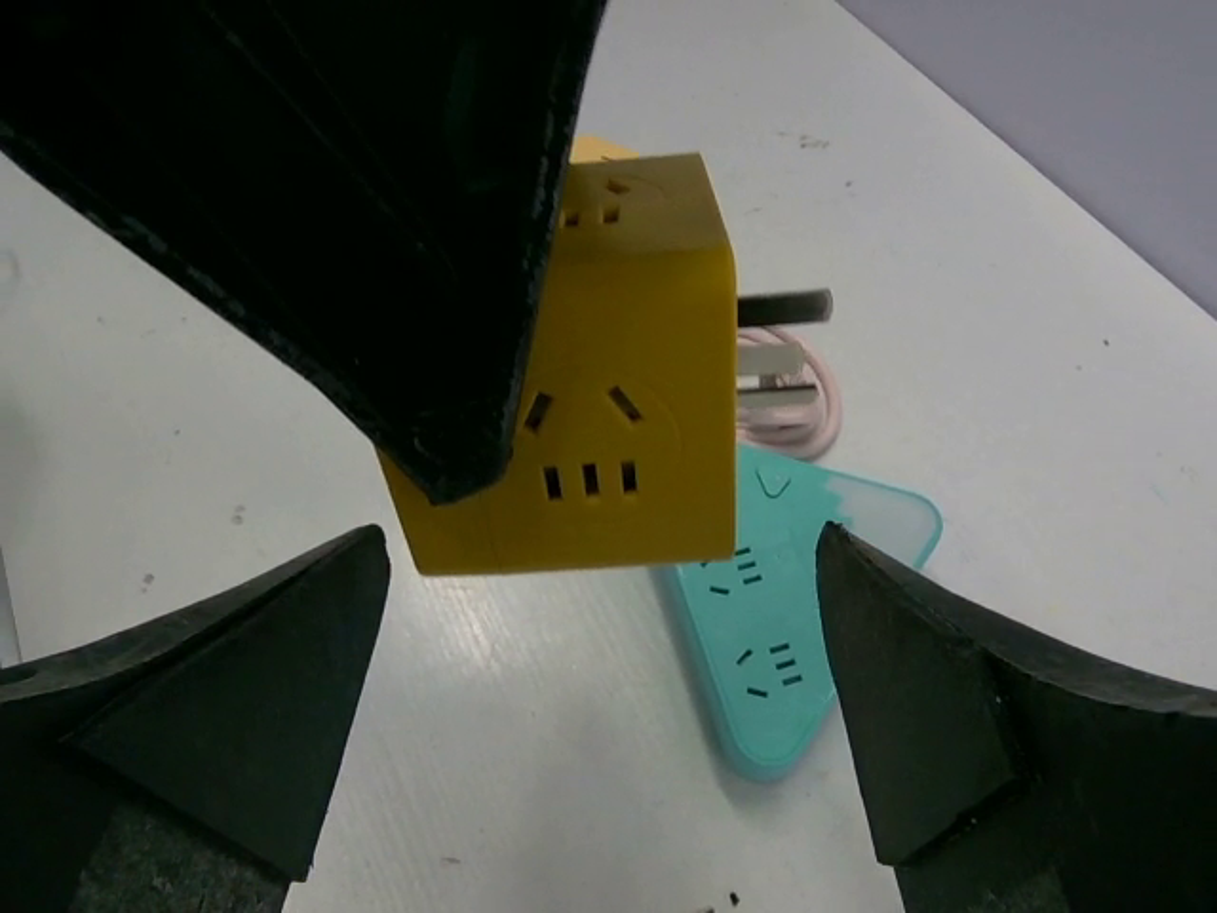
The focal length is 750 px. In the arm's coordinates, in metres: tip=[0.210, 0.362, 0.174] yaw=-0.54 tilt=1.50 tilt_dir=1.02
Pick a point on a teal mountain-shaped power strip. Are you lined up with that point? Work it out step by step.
Teal mountain-shaped power strip: at (750, 607)
Where the gripper would land if lowered vertically: (597, 545)
Gap right in the picture ≈ 0.075 m
Gap up in the picture ≈ 0.051 m, ignoring height (the point only appears below the landing spot because of the viewpoint)
Picture right, in the arm's axes = (cos(yaw), sin(yaw)) = (cos(-0.54), sin(-0.54)) = (0.858, -0.514)
Picture up, in the arm's axes = (-sin(yaw), cos(yaw)) = (0.514, 0.858)
Move = gap right * picture right + gap up * picture up = 0.075 * (0.858, -0.514) + 0.051 * (0.514, 0.858) = (0.091, 0.005) m
New position = tip + move = (0.210, 0.362) + (0.091, 0.005) = (0.301, 0.367) m
Distance to move = sqrt(0.091^2 + 0.005^2) = 0.091 m
Lined up (within 0.02 m)? 0.091 >= 0.02, so no
